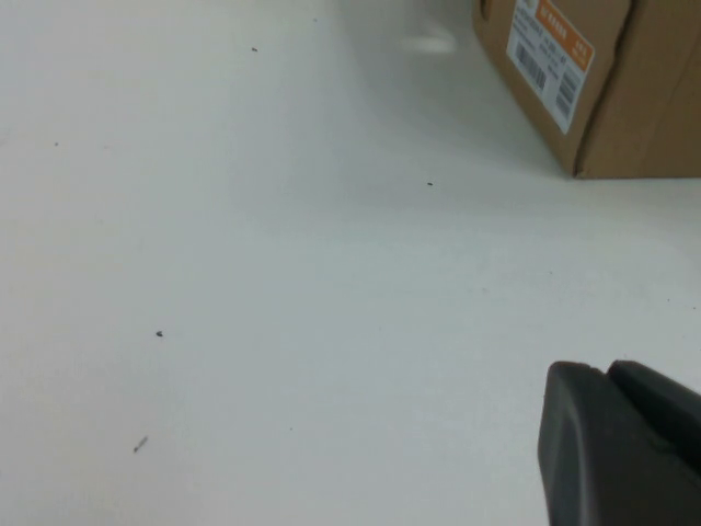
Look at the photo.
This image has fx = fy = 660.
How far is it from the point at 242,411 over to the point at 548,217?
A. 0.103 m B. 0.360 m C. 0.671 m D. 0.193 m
D
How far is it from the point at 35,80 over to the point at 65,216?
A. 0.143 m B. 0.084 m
A
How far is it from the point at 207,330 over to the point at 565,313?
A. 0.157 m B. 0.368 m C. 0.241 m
A
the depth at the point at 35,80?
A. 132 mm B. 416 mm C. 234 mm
B
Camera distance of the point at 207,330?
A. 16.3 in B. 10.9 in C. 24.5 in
B
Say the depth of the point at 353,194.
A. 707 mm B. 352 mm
B
